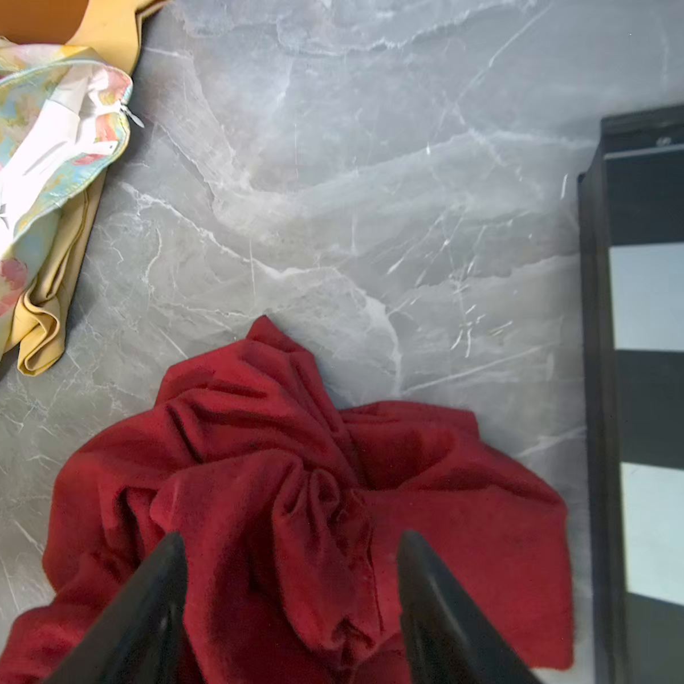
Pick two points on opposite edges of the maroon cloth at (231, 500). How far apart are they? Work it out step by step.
True size ≈ 21.0 cm
Edge pixels: (53, 500), (562, 500)
Size in the image = 562 - 53 = 509 px
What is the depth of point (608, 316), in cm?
14.0
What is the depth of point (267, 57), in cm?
29.3
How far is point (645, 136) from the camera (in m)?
0.144
